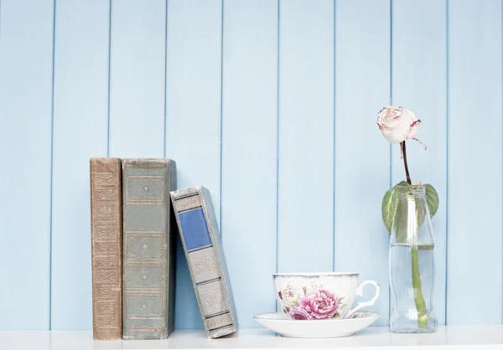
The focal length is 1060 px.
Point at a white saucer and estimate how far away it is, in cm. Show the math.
Location: (315, 325)
Edge pixels: (260, 323), (377, 318)
Span in pixels = √((377 − 260)² + (323 − 318)²) = 117 px
Real span ≈ 13.5 cm
Depth = focal length × real span / span in pixels = 1060 × 13.5 / 117 = 122.3 cm
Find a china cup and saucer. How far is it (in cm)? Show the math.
Location: (319, 306)
Edge pixels: (254, 317), (376, 299)
Span in pixels = √((376 − 254)² + (317 − 299)²) = 123 px
Real span ≈ 14.5 cm
Depth = focal length × real span / span in pixels = 1060 × 14.5 / 123 = 125.0 cm
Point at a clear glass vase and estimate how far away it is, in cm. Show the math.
Location: (412, 263)
Edge pixels: (411, 186), (412, 331)
Span in pixels = √((412 − 411)² + (331 − 186)²) = 145 px
Real span ≈ 17.7 cm
Depth = focal length × real span / span in pixels = 1060 × 17.7 / 145 = 129.4 cm
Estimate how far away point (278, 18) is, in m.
1.392
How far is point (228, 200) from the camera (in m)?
1.363
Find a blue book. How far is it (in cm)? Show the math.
Location: (205, 258)
Edge pixels: (189, 187), (224, 335)
Span in pixels = √((224 − 189)² + (335 − 187)²) = 152 px
Real span ≈ 17.7 cm
Depth = focal length × real span / span in pixels = 1060 × 17.7 / 152 = 123.4 cm
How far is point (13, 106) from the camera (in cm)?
136.5
